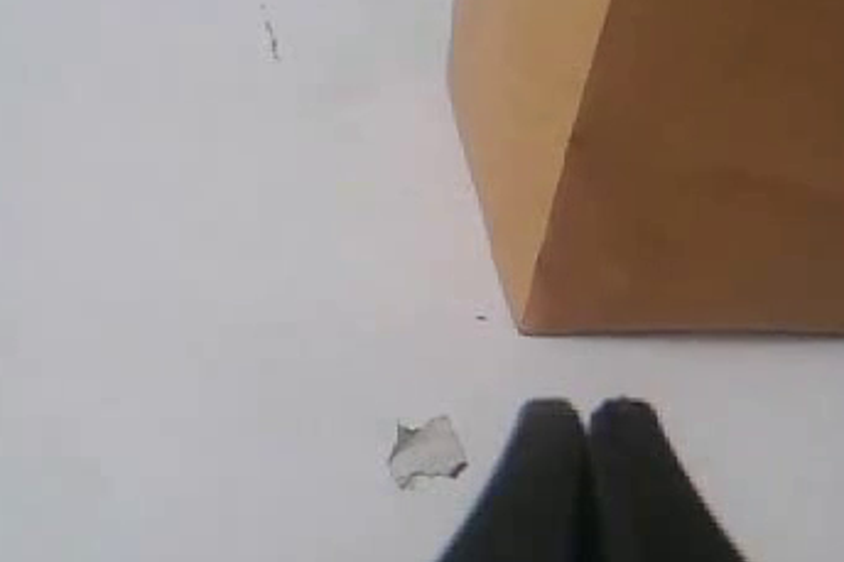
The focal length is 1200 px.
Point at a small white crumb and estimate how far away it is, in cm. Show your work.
Pixel: (428, 452)
Edges: (389, 460), (460, 443)
Apparent size = √((460 - 389)² + (460 - 443)²) = 73 px
Real size ≈ 1.9 cm
Depth = focal length × real size / apparent size = 1200 × 1.9 / 73 = 31.2 cm
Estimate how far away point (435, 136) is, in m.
0.429
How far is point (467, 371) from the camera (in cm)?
33.7
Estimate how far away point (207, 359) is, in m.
0.323
